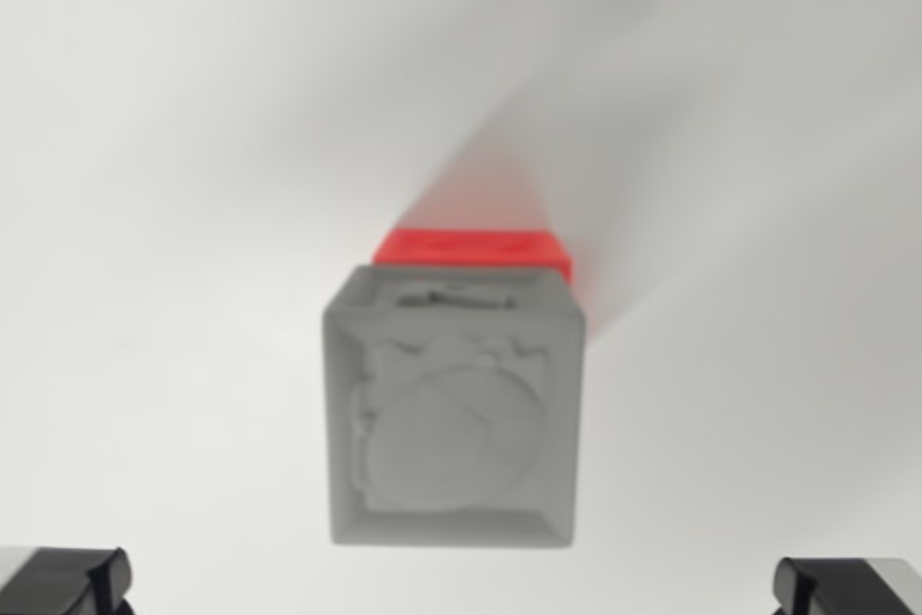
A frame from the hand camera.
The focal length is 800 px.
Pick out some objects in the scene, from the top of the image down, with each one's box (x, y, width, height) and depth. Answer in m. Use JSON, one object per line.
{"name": "red block", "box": [374, 229, 198, 52], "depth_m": 0.238}
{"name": "gray cube block", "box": [324, 265, 261, 282], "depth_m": 0.170}

